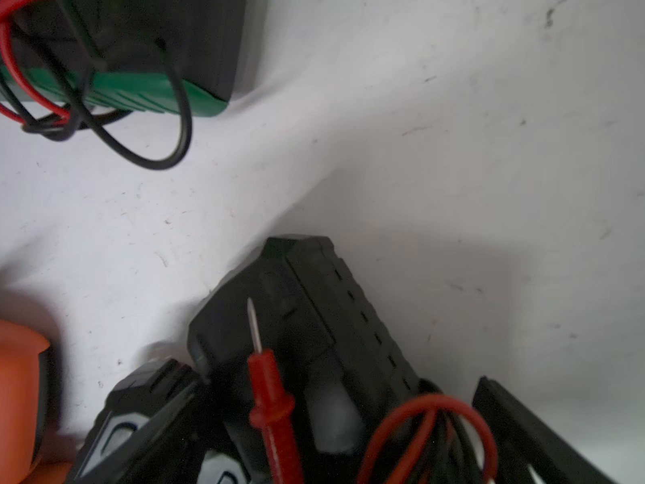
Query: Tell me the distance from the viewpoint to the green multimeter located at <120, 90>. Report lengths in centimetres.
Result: ~9.5 cm
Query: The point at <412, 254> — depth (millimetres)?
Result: ~101 mm
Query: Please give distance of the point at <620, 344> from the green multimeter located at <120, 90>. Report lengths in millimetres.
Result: ~186 mm
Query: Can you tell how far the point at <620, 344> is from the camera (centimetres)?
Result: ~8.5 cm
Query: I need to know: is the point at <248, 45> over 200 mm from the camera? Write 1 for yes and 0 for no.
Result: 0
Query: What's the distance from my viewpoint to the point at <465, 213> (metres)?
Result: ~0.094 m
